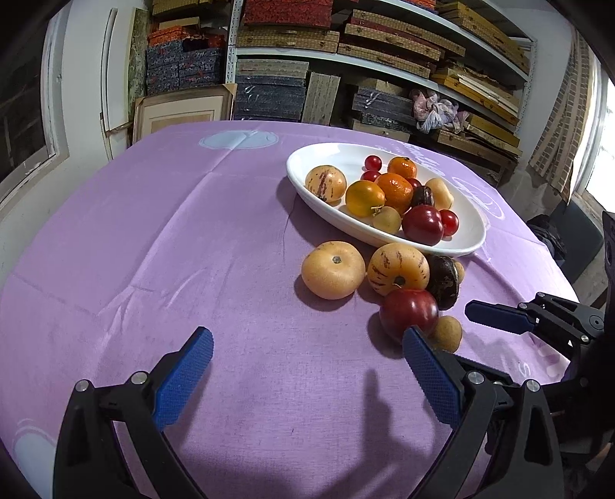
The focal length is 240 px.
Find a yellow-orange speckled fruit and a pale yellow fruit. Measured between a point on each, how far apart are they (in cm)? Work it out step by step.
Yellow-orange speckled fruit: pixel (396, 265), depth ≈ 15.4 cm
Pale yellow fruit: pixel (334, 269), depth ≈ 15.6 cm
Offset in the image plane ≈ 4.3 cm
Depth offset = 15.6 - 15.4 = 0.2 cm
Straight-line distance = √(offset in the image plane² + depth offset²) = √(4.3² + 0.2²) = 4.3 cm
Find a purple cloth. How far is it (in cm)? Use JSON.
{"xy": [195, 229], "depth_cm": 20.8}
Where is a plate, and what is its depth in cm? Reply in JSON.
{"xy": [344, 156], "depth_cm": 34.3}
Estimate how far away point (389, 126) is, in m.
1.151
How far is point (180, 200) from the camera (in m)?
0.240
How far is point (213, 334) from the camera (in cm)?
13.9
